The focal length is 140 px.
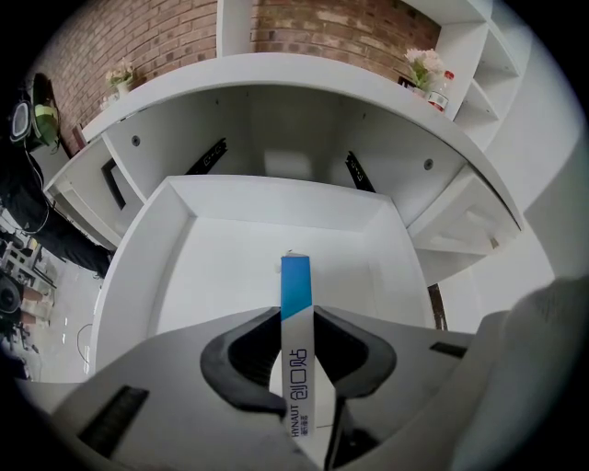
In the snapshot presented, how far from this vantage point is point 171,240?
0.585ft

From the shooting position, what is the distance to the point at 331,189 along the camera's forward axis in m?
0.17

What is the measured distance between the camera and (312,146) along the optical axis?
0.45 meters

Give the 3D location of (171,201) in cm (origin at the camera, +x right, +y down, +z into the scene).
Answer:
(-18.8, -5.1, 16.9)

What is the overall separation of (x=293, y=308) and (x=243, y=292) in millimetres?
107

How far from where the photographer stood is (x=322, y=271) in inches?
7.64

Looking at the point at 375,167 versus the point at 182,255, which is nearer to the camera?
the point at 182,255

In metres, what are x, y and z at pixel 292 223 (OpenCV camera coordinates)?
(-0.003, -0.019, 0.225)

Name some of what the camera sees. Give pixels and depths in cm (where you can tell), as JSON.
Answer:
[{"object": "slim blue-and-white box", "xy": [296, 286], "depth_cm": 9.0}, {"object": "white desk", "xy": [277, 69]}, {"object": "drawer", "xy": [176, 277], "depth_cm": 16.1}]

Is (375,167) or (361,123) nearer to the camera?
(375,167)

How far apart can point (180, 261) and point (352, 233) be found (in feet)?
0.93

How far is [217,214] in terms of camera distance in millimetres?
214

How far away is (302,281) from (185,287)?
175mm

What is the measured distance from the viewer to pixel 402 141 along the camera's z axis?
162mm

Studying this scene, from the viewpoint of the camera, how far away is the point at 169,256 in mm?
174

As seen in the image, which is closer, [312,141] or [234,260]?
[234,260]

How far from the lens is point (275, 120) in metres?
0.39

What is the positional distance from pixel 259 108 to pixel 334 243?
1.616ft
